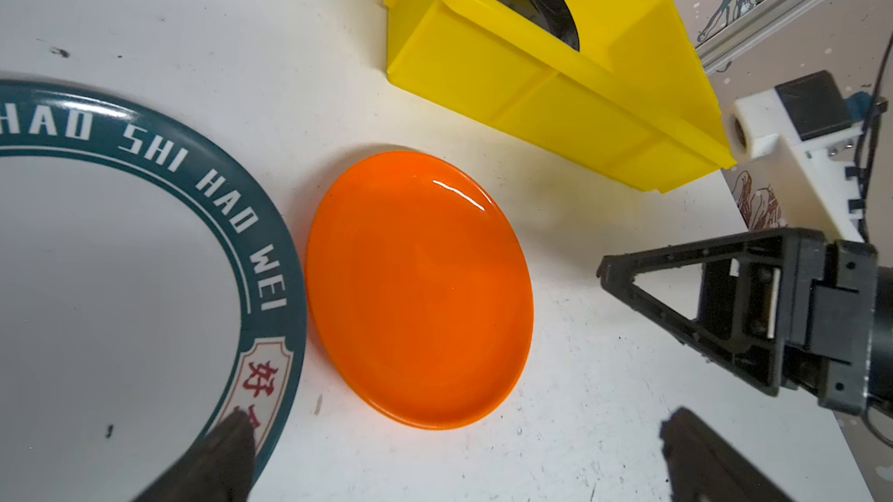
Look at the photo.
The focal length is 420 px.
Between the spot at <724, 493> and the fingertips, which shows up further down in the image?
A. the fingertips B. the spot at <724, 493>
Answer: B
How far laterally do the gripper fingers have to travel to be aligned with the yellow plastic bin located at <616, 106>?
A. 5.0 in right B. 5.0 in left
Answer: A
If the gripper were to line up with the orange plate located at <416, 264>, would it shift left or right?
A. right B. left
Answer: B
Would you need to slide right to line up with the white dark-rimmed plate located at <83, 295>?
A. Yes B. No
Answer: B
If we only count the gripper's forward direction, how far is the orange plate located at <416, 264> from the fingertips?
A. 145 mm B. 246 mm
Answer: A
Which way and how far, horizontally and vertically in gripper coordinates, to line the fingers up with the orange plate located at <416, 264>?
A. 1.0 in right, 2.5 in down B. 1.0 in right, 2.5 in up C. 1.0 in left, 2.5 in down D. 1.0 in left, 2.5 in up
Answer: C
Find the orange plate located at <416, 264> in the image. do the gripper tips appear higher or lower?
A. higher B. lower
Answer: B
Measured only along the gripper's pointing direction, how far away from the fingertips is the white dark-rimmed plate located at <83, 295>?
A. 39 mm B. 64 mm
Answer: B
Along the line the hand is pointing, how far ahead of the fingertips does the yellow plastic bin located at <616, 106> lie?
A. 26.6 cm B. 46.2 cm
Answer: A
